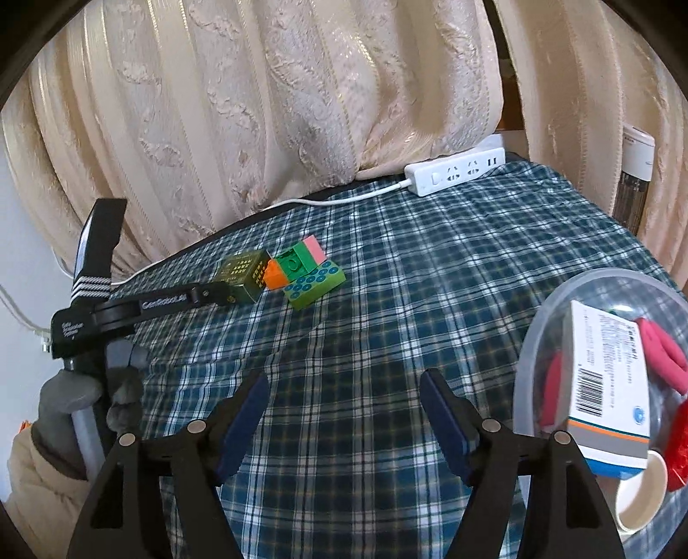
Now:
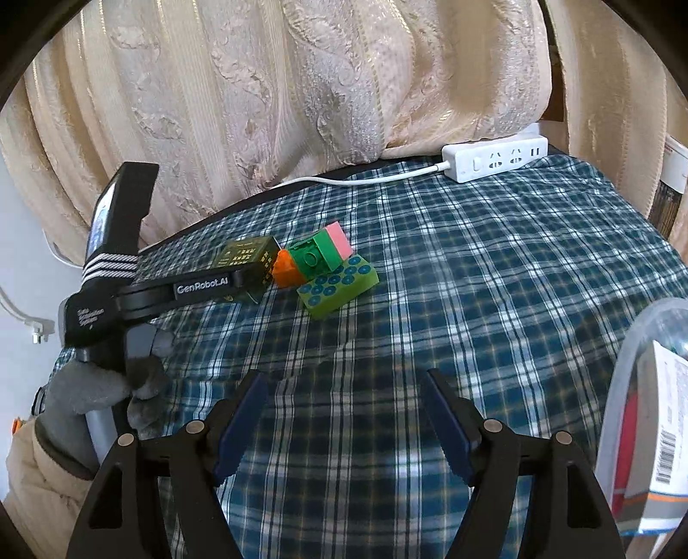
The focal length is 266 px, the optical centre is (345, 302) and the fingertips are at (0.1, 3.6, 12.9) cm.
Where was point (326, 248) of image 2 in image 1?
[304, 255]
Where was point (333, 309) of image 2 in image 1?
[310, 302]
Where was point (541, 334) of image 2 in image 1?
[474, 308]
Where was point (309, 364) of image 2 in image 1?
[291, 342]
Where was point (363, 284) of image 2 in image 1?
[332, 281]
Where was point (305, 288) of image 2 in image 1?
[289, 287]
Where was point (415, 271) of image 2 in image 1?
[374, 269]
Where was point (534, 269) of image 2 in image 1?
[473, 260]
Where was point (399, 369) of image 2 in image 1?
[357, 339]
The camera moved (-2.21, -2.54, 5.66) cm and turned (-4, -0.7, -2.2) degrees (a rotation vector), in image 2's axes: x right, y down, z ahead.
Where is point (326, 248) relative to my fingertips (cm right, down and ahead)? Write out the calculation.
Same point in image 1: (304, 255)
Lens distortion: too large to triangulate
Depth by eye: about 20.2 cm
Right of the camera = (x - centre x) * depth / focal length = (326 - 345) * 20.2 / 266 = -1.4 cm
Down from the camera = (y - centre y) * depth / focal length = (248 - 302) * 20.2 / 266 = -4.1 cm
From the fingertips = (right, down, depth) - fingertips = (-1.4, -4.1, 20.2) - (0.1, 3.6, 12.9) = (-1.5, -7.7, 7.3) cm
Would the fingertips close on that exact spot? no
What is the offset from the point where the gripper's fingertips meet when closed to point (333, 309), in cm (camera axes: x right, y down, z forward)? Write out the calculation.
Same point in image 1: (310, 302)
Lens distortion: small
With the camera's turn undone = (310, 302) rotated by (4, 0.7, 2.2) degrees = (314, 282)
Disparity in y = 282 - 309 = -27 px
Pixels from centre = 282 - 302 = -20 px
Depth = (focal length * move down - pixels from centre * move ahead) / disparity = (266 * (-2.54) - (-20) * 5.66) / (-27) = (-675.64 - (-113.2)) / (-27) = -562.44 / (-27) = 20.8 cm
Right of the camera = (x - centre x) * depth / focal length = (333 - 345) * 20.8 / 266 = -0.9 cm
Down from the camera = (y - centre y) * depth / focal length = (309 - 302) * 20.8 / 266 = 0.5 cm
From the fingertips = (right, down, depth) - fingertips = (-0.9, 0.5, 20.8) - (0.1, 3.6, 12.9) = (-1.0, -3.1, 7.9) cm
Would the fingertips close on that exact spot? no
